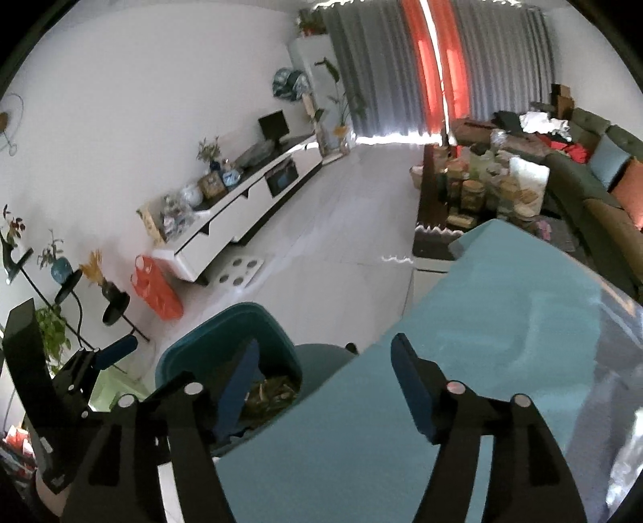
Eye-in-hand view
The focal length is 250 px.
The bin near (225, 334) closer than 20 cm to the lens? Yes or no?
no
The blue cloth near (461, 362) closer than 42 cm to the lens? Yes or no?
yes
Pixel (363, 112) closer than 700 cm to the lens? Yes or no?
yes
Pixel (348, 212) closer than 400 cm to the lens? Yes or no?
yes
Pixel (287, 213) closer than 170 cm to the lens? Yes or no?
no
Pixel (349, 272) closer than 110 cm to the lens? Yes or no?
no
